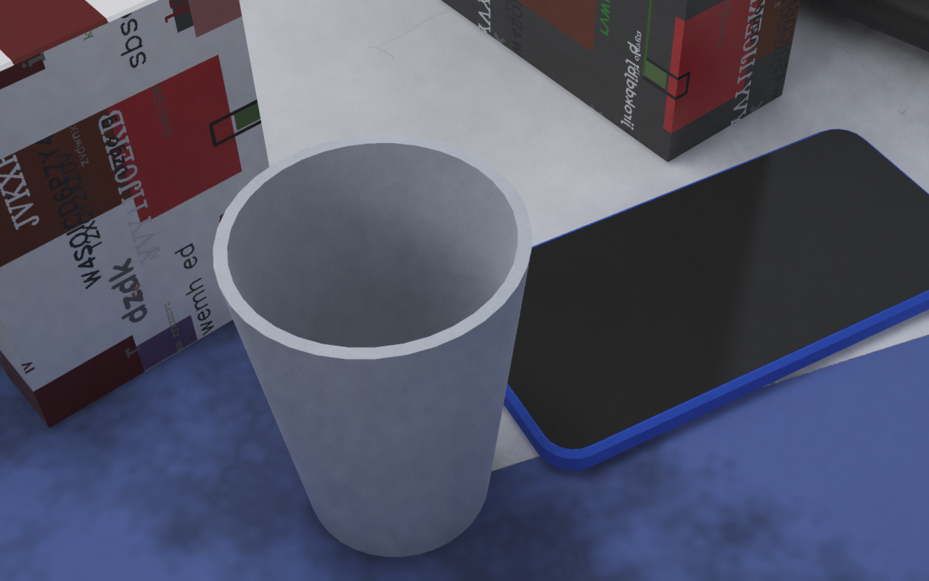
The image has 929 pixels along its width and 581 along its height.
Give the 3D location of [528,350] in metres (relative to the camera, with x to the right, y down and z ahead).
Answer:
(0.018, 0.017, 0.353)

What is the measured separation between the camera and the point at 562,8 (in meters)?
0.423

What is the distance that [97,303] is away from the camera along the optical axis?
0.334 meters

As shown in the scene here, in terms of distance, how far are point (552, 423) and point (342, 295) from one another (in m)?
0.066

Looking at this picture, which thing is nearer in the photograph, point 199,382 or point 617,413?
point 617,413

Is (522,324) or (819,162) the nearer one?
(522,324)

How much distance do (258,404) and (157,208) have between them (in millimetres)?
62

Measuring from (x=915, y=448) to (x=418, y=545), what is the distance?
135 millimetres

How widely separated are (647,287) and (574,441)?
59 mm

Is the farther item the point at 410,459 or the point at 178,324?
the point at 178,324

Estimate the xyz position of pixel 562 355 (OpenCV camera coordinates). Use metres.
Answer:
(0.027, 0.018, 0.352)

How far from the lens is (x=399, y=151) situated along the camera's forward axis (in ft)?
0.960

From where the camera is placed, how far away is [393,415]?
265 mm

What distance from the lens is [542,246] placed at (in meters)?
0.381

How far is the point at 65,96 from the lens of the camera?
0.958 feet

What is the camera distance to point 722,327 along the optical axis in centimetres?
35.7

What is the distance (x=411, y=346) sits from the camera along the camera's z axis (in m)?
0.249
